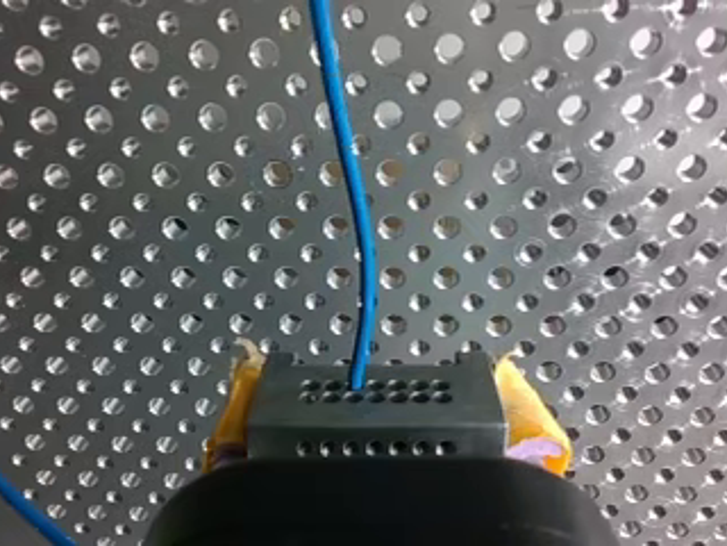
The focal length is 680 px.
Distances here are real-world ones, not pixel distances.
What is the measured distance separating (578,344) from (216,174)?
151 millimetres

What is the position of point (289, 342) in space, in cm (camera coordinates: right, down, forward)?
(-2.9, 2.8, 27.2)

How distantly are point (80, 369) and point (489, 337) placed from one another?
169 millimetres

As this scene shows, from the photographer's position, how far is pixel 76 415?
0.296 m

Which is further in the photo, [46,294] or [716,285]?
[46,294]

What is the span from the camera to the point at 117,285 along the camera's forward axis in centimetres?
26.7

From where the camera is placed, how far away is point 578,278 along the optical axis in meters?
0.250

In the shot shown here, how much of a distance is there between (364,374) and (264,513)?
0.143 ft

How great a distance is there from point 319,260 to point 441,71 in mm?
80

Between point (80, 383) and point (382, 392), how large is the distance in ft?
0.712

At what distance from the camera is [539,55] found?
0.720ft

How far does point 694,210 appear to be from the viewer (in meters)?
0.236

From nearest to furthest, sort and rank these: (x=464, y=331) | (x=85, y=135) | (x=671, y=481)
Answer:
(x=85, y=135) → (x=464, y=331) → (x=671, y=481)

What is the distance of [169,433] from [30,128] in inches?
5.32

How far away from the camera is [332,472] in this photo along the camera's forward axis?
0.274ft

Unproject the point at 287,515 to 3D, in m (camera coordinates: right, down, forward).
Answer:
(-0.009, 0.027, 0.077)

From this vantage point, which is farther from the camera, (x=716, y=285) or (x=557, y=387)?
(x=557, y=387)

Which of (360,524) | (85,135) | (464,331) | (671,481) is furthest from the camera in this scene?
(671,481)

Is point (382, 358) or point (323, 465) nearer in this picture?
point (323, 465)

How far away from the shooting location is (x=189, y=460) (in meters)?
0.303

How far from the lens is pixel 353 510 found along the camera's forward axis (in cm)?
7.8

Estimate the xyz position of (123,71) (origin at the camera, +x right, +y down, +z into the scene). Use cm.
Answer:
(-8.0, -6.7, 23.2)

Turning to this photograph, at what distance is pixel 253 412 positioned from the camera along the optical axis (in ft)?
0.362
